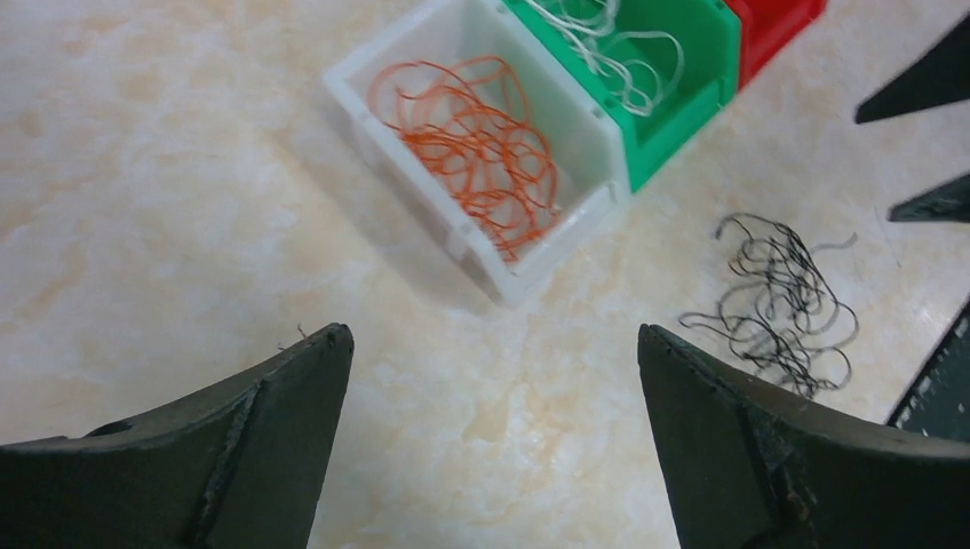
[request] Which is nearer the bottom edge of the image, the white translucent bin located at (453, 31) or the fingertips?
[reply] The fingertips are closer to the bottom edge than the white translucent bin located at (453, 31).
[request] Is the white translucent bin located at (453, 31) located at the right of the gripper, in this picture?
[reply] No.
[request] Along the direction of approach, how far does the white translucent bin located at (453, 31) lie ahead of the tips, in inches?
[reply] 10.0 inches more.
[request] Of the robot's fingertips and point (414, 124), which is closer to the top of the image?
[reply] Point (414, 124) is closer to the top edge than the robot's fingertips.
